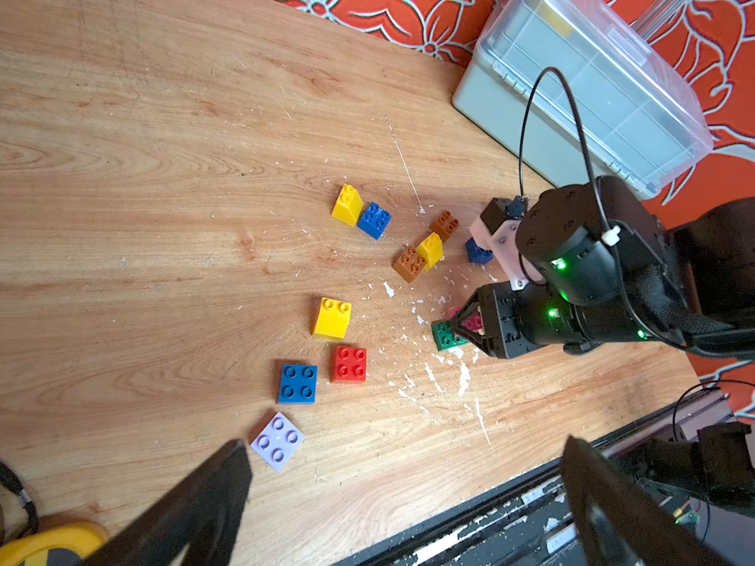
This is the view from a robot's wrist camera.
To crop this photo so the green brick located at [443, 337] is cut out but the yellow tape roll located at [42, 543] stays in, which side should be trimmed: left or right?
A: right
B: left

A

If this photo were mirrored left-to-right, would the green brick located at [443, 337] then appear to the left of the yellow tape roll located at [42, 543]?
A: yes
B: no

A

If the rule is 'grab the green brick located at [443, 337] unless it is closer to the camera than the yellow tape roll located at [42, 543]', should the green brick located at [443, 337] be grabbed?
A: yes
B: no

A

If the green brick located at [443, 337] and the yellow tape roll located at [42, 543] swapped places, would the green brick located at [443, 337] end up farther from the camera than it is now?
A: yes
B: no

B

